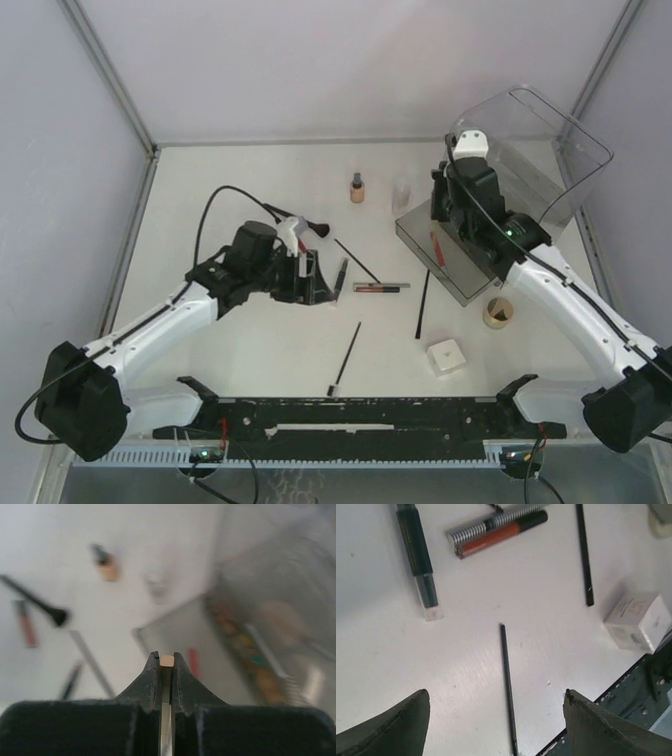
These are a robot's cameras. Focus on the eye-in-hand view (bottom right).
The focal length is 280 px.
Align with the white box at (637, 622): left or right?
Right, no doubt.

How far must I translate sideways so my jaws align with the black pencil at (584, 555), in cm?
Roughly 10.1 cm right.

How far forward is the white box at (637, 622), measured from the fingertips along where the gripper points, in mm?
163 mm along the approach axis.

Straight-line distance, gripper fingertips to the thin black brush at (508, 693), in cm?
15.0 cm.

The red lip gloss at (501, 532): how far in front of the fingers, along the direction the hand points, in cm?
Approximately 17.2 cm.

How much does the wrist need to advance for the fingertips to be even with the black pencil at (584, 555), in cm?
I'd say 21.9 cm.

